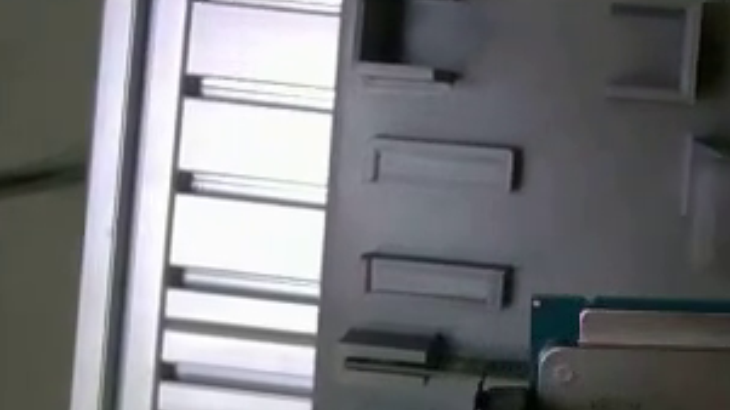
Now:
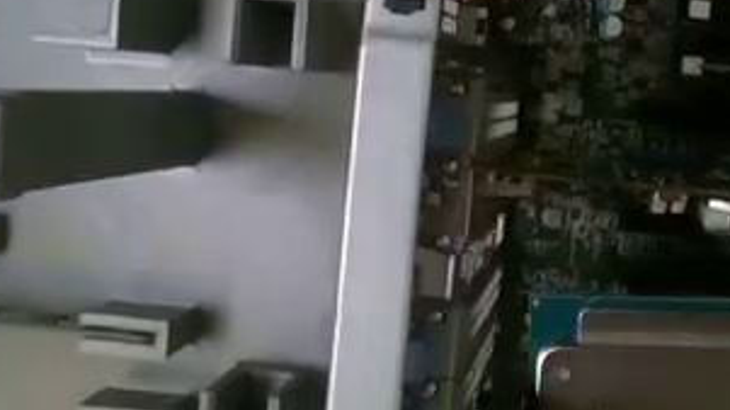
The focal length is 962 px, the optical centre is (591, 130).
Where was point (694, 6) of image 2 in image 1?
out of view
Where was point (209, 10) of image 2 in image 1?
out of view
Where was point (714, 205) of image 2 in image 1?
out of view
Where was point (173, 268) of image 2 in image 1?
hidden
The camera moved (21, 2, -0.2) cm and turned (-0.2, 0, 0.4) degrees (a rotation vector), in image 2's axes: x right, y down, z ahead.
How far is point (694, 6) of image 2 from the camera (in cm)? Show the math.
Same point in image 1: out of view, so can't triangulate
Depth by eye ≈ 34.1 cm
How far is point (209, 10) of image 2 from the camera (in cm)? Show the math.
Same point in image 1: out of view, so can't triangulate
Depth by eye ≈ 38.3 cm
